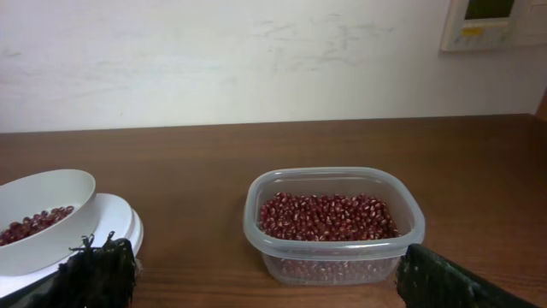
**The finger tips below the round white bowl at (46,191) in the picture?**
yes

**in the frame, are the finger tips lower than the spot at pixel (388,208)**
yes

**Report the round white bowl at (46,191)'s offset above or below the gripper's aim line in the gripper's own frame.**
down 10.0 centimetres

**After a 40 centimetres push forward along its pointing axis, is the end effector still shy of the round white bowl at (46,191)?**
no

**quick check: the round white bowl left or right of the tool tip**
left

